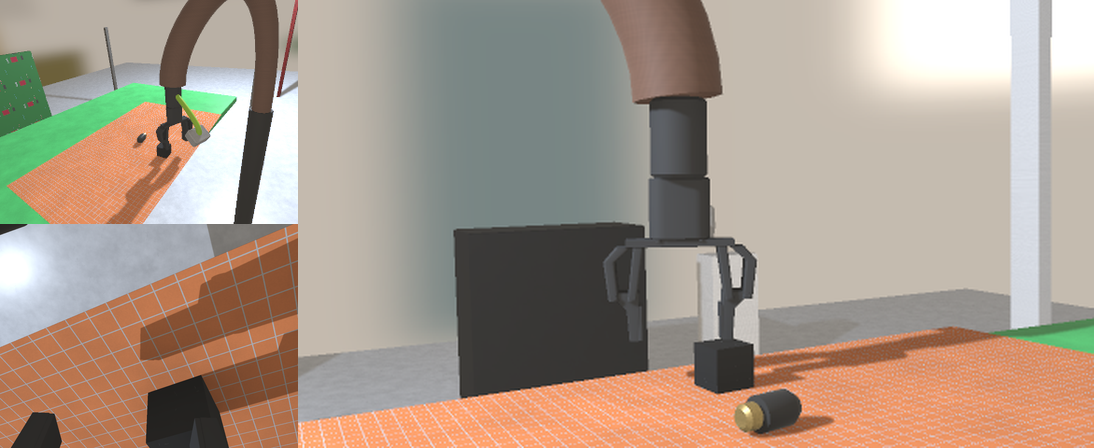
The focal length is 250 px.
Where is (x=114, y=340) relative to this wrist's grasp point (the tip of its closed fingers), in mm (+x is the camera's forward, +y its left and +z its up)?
(17, 7, 42)

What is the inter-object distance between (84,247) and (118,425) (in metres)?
0.808

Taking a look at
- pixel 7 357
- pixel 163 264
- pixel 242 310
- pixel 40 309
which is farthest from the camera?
pixel 40 309

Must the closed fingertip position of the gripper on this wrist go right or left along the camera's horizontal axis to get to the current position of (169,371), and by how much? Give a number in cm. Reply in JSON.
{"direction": "right", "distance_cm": 2.3}

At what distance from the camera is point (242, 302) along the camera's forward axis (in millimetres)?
119

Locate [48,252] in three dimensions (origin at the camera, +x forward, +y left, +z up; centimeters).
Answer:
(87.2, 35.4, 29.4)

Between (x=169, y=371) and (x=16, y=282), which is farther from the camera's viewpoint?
(x=16, y=282)

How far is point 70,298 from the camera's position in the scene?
0.965m

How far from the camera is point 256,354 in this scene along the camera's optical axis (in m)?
0.135

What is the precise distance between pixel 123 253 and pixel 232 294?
31.82 inches

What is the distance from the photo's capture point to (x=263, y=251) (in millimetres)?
106

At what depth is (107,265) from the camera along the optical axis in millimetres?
891

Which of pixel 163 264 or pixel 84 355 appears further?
pixel 163 264

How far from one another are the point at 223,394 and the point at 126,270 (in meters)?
0.806

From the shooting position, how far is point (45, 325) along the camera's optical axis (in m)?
1.035

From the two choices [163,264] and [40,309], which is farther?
[40,309]

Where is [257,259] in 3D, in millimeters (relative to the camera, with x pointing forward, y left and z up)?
(108, -47, 33)

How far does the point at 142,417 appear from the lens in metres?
0.165

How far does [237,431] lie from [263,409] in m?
0.026

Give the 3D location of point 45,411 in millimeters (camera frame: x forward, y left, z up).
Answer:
(165, 69, -50)

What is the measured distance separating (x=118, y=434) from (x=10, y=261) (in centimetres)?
92.7

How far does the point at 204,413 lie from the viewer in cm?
12.1

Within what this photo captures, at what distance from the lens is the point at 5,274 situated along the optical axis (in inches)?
36.19

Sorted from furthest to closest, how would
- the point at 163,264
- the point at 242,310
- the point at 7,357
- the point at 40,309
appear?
the point at 40,309 → the point at 163,264 → the point at 7,357 → the point at 242,310

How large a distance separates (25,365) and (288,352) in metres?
0.148

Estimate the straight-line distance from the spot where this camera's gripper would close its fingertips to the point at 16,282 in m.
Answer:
0.986
